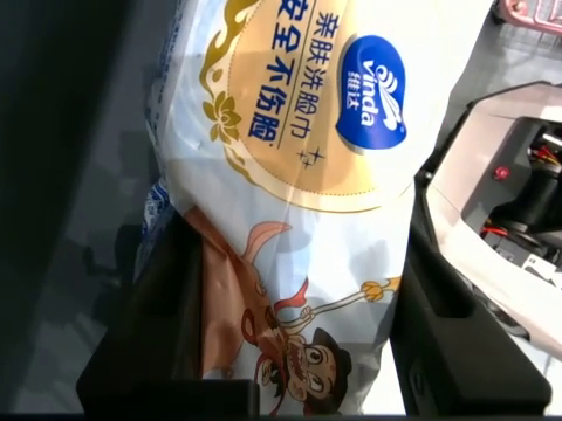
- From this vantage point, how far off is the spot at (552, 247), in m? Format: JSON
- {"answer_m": 0.818}
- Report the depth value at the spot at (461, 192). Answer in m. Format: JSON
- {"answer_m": 0.808}
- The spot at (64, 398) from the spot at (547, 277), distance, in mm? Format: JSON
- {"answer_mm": 919}
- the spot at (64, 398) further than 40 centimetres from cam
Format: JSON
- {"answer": false}
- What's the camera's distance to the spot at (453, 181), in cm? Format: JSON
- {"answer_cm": 80.9}
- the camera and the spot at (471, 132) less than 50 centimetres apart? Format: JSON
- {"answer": false}
